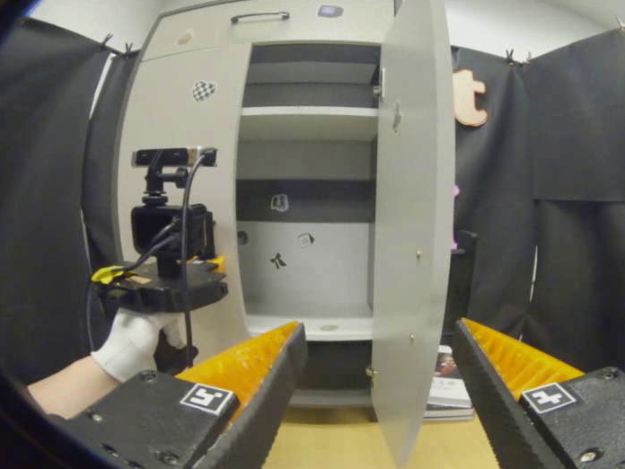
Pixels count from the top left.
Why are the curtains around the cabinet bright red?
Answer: They aren't red; they're black.
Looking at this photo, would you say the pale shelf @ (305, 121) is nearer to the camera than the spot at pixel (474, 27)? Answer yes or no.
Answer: Yes
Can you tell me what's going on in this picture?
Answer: Two gripper jaws with orange inner pads face a pale cabinet with an open door and mostly empty shelves, while a gloved hand on the left holds a black camera-equipped device.
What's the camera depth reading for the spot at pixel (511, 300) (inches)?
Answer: Roughly 38.6 in
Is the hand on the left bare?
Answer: No, it's wearing a white glove.
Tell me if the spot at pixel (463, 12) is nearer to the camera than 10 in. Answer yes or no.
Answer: No
